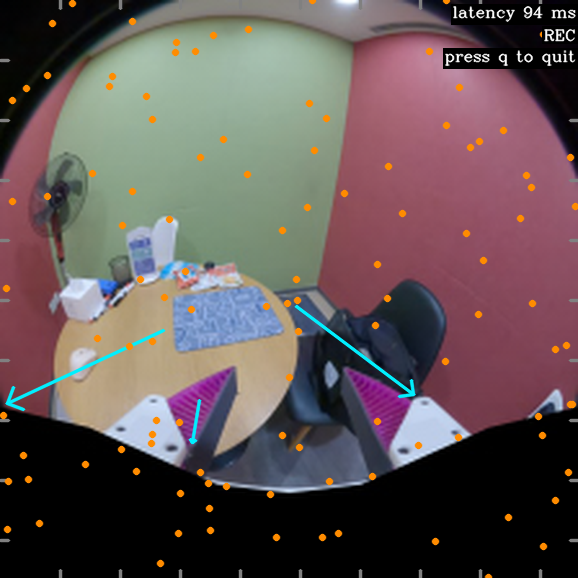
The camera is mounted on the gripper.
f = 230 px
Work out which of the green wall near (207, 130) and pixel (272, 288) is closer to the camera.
green wall near (207, 130)

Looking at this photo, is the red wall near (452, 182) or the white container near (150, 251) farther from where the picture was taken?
red wall

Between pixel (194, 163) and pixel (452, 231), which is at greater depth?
pixel (194, 163)

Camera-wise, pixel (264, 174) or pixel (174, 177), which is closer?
pixel (174, 177)

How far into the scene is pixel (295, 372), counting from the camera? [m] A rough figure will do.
0.85

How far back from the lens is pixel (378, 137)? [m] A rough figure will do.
1.20

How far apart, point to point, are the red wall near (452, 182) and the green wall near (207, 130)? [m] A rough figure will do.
1.47

